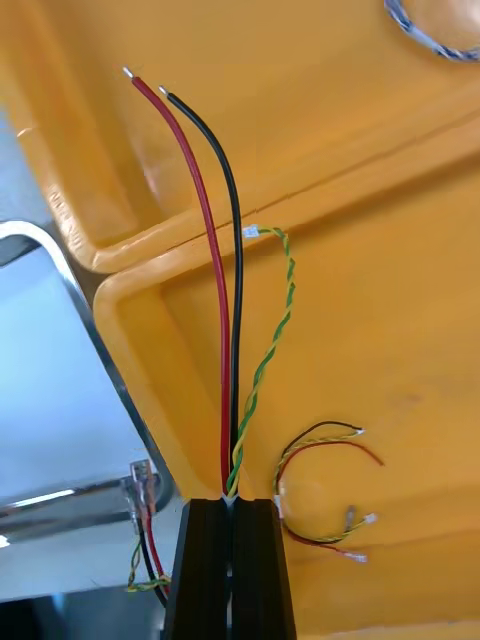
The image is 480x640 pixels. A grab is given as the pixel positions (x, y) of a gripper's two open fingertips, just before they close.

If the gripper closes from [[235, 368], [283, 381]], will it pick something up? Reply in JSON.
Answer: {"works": true}

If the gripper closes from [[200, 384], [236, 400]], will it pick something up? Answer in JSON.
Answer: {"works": false, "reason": "misses"}

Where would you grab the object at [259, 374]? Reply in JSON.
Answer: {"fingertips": [[247, 327], [309, 343]]}

